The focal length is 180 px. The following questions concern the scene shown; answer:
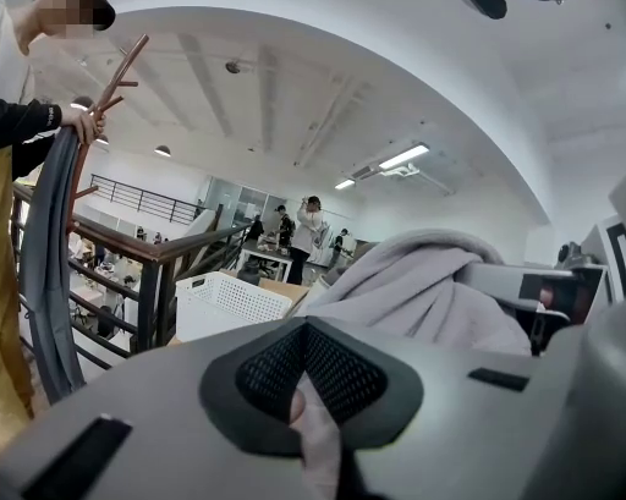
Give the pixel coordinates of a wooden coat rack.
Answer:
(106, 94)

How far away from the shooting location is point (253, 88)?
2.662 m

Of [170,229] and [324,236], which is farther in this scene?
[170,229]

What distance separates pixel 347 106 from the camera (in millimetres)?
2644

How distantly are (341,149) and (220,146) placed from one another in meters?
3.991

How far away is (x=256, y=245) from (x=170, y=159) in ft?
16.669

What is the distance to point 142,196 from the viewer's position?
4.649 metres

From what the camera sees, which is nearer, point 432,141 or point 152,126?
point 432,141

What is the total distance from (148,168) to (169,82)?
10.889ft

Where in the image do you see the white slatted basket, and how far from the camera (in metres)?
(229,303), 0.744 metres

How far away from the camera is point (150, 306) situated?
589mm

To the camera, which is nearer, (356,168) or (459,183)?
(459,183)

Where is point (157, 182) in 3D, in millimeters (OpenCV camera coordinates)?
(-5234, -2155, 4753)

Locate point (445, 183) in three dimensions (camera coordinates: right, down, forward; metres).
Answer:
(2.932, -1.379, 3.425)

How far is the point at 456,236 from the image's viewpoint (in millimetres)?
155

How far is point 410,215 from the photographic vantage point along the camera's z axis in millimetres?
4348

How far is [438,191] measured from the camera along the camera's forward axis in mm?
3514

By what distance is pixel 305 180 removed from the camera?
6218mm

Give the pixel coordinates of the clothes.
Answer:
[427, 286]

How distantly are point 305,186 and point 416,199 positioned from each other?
3690mm
